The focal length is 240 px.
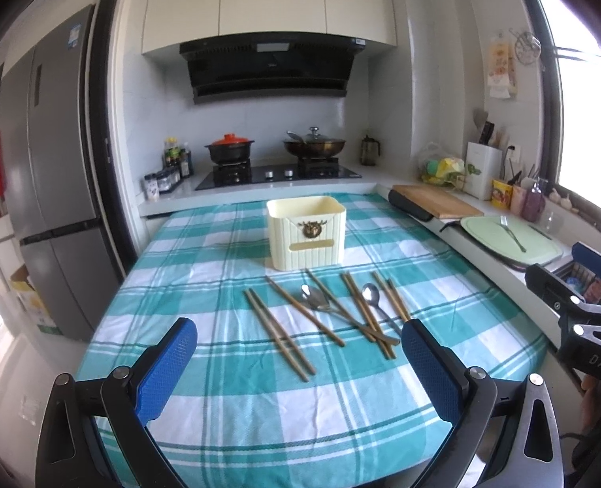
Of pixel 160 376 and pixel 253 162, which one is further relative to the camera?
pixel 253 162

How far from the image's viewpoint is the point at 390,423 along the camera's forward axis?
22.0 centimetres

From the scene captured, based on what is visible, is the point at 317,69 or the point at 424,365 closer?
the point at 424,365

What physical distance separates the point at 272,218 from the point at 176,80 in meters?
1.303

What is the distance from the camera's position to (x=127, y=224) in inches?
31.54

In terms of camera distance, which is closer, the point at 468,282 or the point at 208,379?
the point at 208,379

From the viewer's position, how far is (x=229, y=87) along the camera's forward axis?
1.093 m

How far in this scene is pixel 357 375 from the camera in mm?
293

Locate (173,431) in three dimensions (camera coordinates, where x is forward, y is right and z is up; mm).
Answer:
(202, -156, -229)

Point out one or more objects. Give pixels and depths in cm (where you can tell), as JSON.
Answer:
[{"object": "red-lidded pot", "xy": [229, 147], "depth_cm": 104.0}, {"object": "wok", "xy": [314, 145], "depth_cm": 105.3}, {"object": "fridge", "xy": [51, 187]}, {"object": "teal checked tablecloth", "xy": [241, 404], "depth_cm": 25.3}, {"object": "cream ribbed utensil holder", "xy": [306, 234], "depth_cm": 49.3}]

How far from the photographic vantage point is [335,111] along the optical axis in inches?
53.12

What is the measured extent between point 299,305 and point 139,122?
1.044 meters

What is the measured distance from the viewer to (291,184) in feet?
3.202

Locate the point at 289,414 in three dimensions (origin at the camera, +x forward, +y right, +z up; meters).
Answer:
(0.242, -0.012, -0.205)

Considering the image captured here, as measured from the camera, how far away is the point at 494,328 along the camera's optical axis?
0.328 metres

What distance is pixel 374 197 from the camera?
39.20 inches

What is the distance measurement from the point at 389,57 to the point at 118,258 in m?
1.685

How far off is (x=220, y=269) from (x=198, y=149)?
1.082 m
